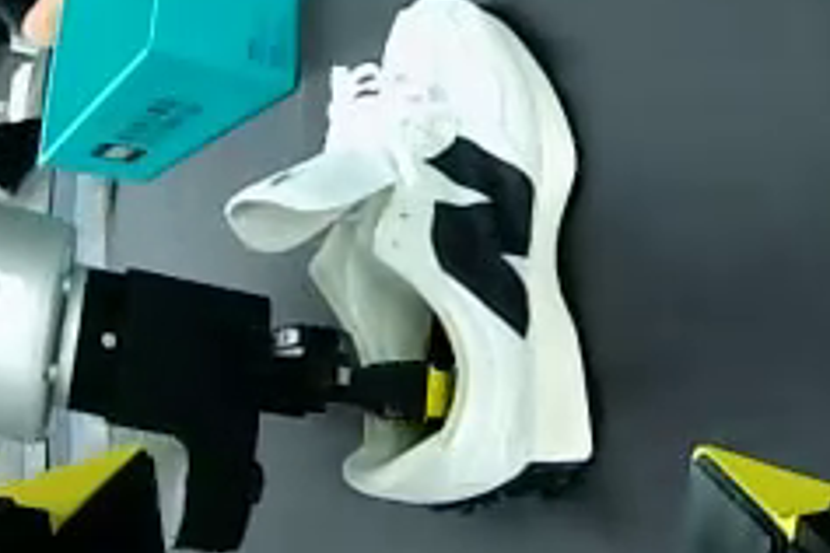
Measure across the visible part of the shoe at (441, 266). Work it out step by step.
Real size ≈ 23.8 cm
Edges: (354, 72), (533, 468)
Apparent size = √((533 − 354)² + (468 − 72)²) = 435 px
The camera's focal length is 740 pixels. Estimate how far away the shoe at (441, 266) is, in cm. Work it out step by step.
Distance from the camera = focal length × real size ÷ apparent size = 740 × 23.8 ÷ 435 = 40.5 cm
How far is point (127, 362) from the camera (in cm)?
26.3
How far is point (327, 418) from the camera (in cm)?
53.0
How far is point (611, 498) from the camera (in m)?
0.346
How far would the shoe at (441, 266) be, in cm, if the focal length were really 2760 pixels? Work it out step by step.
Distance from the camera = focal length × real size ÷ apparent size = 2760 × 23.8 ÷ 435 = 151.0 cm
